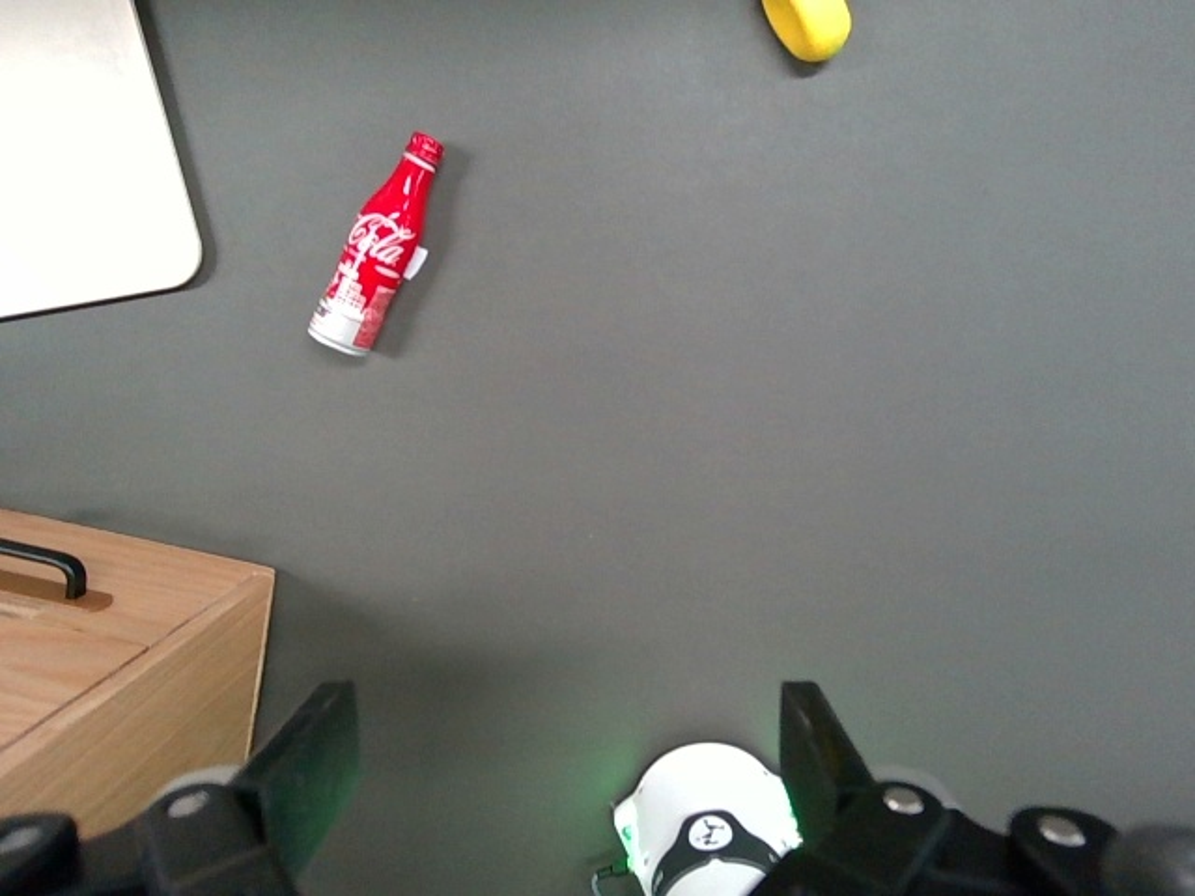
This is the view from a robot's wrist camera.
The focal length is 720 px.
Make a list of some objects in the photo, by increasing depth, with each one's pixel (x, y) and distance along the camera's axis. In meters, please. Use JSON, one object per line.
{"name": "wooden box", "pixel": [112, 693], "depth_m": 0.489}
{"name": "red cola bottle", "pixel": [381, 251], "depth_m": 0.576}
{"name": "silver laptop", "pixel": [96, 202], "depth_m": 0.612}

